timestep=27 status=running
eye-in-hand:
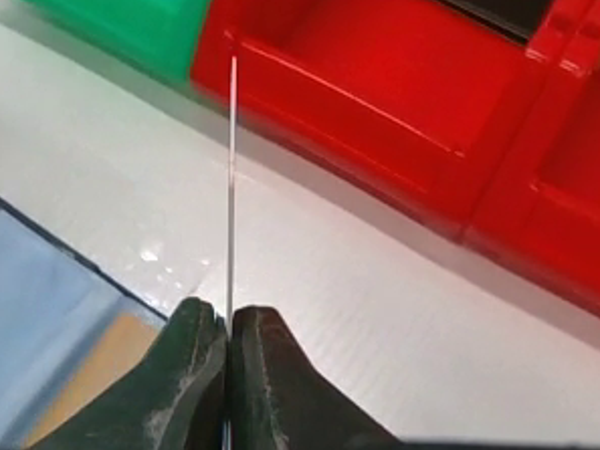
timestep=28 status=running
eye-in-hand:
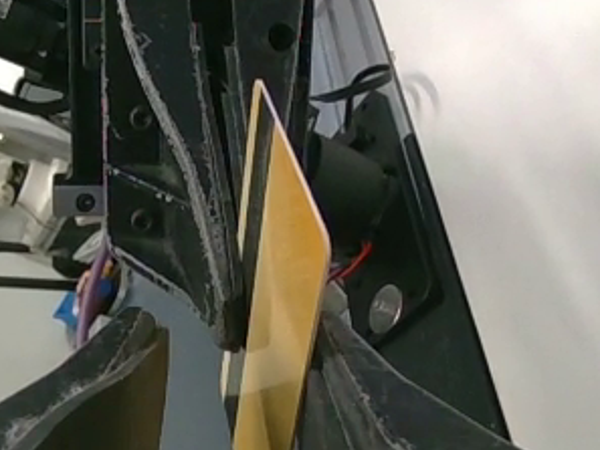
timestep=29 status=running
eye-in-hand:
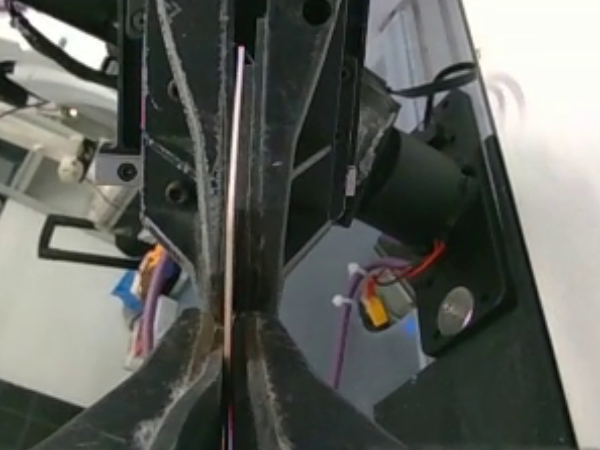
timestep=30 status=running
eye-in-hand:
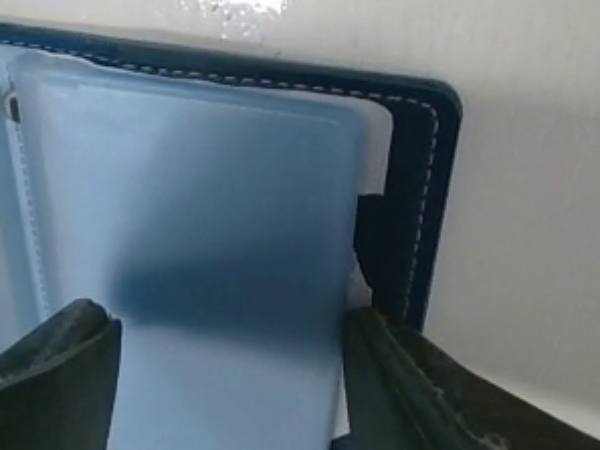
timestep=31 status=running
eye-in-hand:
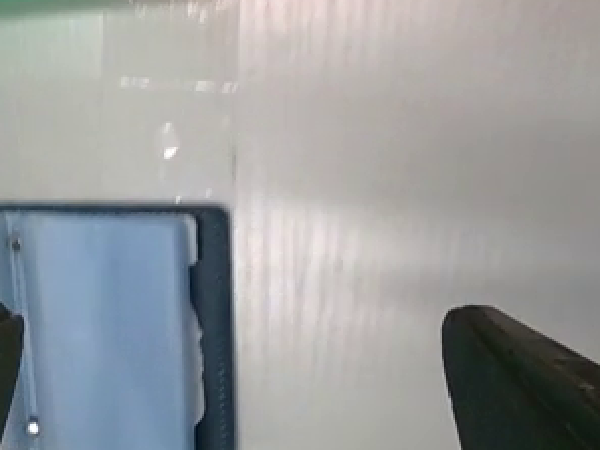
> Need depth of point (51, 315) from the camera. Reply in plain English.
Seen from the camera, point (51, 315) lies at a depth of 28.5 centimetres.
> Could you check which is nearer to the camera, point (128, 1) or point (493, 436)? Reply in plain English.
Comparing how far point (128, 1) and point (493, 436) are from the camera, the nearer is point (493, 436).
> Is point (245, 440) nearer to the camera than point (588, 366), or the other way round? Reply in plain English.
Between point (588, 366) and point (245, 440), the one closer to the camera is point (588, 366).
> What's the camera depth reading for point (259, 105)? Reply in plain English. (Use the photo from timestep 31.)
Point (259, 105) lies at roughly 26.5 centimetres from the camera.
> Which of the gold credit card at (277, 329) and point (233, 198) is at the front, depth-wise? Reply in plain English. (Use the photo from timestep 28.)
Of the gold credit card at (277, 329) and point (233, 198), nearest the camera position is the gold credit card at (277, 329).
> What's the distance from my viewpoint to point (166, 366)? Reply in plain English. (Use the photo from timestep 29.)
Point (166, 366) has a depth from the camera of 10.6 centimetres.
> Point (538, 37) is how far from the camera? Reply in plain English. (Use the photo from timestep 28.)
Point (538, 37) lies at roughly 45.3 centimetres from the camera.
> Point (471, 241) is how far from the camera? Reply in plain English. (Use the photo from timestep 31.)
The camera sees point (471, 241) at a depth of 26.1 centimetres.
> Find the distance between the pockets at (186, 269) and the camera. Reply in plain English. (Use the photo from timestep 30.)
Along the camera's viewing axis, the pockets at (186, 269) is 14.8 centimetres out.
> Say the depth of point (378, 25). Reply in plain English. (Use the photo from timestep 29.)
Measured from the camera, point (378, 25) is 76.8 centimetres away.
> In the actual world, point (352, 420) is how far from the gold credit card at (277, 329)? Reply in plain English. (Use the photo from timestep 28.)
In the real scene, point (352, 420) and the gold credit card at (277, 329) are separated by 4.9 centimetres, point to point.
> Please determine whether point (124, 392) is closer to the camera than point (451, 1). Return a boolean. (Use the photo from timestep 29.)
True
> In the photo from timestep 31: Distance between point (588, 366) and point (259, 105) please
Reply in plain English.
The distance from point (588, 366) to point (259, 105) is 17.3 centimetres.
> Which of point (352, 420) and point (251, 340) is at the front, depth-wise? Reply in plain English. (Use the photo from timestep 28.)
Comparing how far point (352, 420) and point (251, 340) are from the camera, the nearer is point (352, 420).
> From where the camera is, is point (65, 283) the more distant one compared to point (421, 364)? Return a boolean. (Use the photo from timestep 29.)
True
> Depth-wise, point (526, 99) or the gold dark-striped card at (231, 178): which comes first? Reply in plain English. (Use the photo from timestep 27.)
The nearer to the camera, of point (526, 99) and the gold dark-striped card at (231, 178), is point (526, 99).
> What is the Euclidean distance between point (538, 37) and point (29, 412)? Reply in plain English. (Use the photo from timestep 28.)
The direct distance between point (538, 37) and point (29, 412) works out to 42.0 centimetres.
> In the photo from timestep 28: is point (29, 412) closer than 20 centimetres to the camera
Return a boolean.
True
